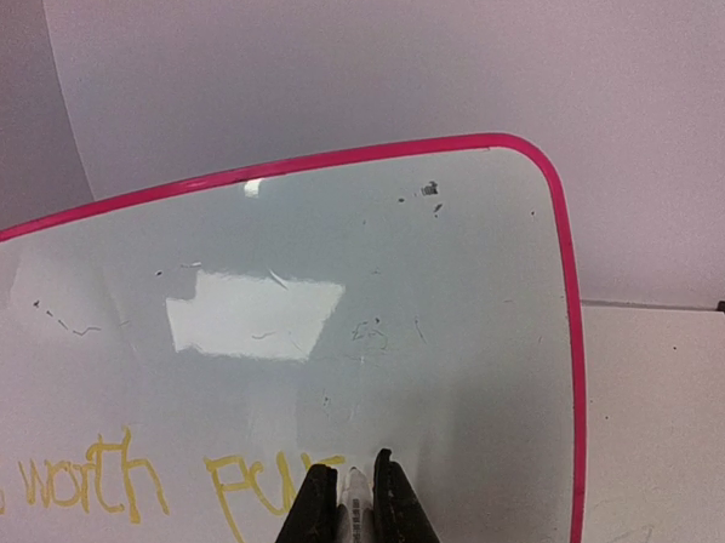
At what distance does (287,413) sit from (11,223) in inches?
32.12

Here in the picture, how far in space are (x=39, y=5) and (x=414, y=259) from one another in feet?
3.155

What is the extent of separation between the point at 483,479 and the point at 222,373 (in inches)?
4.28

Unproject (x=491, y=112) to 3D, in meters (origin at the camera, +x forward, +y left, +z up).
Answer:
(0.441, -0.148, 0.182)

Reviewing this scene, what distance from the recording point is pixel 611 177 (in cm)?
42.5

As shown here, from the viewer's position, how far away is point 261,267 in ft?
0.506

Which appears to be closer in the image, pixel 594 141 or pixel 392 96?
pixel 594 141

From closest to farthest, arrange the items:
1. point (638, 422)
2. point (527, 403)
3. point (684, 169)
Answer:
point (527, 403) → point (638, 422) → point (684, 169)

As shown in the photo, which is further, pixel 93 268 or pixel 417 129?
pixel 417 129

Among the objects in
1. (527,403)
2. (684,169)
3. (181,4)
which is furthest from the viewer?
(181,4)

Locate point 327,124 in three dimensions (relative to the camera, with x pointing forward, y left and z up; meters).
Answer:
(0.523, 0.045, 0.192)

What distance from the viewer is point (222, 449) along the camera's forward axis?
0.494 ft

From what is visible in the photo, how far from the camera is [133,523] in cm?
14.9

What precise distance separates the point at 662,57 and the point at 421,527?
0.493 m

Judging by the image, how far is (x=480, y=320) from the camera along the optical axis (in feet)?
0.488

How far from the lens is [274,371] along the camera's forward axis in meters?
0.152

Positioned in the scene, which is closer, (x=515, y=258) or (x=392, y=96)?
(x=515, y=258)

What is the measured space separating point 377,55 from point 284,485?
45.7 cm

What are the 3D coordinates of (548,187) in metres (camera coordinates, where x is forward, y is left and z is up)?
(0.150, -0.073, 0.033)

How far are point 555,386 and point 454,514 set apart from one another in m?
0.064

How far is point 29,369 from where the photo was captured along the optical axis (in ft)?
0.526

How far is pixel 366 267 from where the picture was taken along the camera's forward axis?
0.152m

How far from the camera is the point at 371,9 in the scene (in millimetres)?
420
